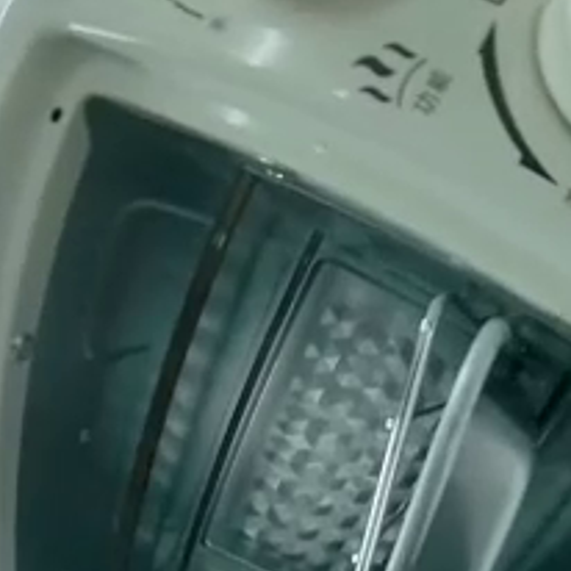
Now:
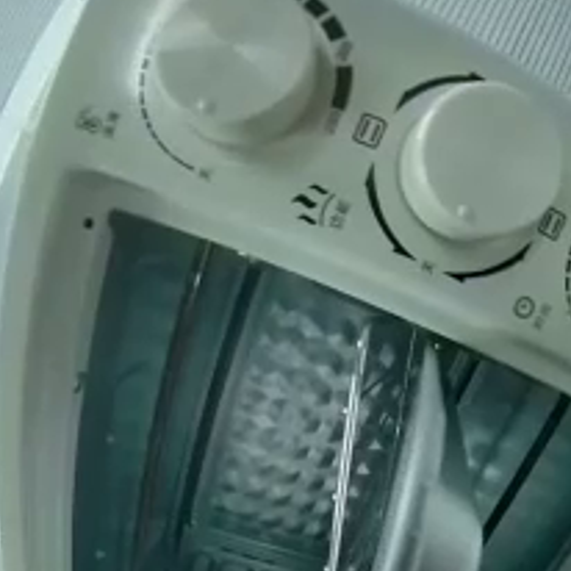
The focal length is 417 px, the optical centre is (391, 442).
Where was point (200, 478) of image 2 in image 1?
[221, 495]
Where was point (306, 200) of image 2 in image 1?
[377, 66]
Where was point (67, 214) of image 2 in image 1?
[30, 98]
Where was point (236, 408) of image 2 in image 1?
[271, 425]
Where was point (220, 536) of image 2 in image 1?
[236, 562]
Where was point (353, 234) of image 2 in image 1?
[451, 126]
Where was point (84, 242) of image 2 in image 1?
[46, 140]
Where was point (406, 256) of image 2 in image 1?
[539, 174]
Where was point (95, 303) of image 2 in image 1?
[55, 233]
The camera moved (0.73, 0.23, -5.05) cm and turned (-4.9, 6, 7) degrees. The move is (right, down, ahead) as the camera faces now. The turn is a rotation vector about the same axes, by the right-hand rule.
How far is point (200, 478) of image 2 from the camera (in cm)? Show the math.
In image 1: (221, 495)
Lens distortion: too large to triangulate
Depth: about 38.3 cm
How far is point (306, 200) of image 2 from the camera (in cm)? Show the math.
In image 1: (377, 66)
Lens distortion: too large to triangulate
Depth: about 9.3 cm
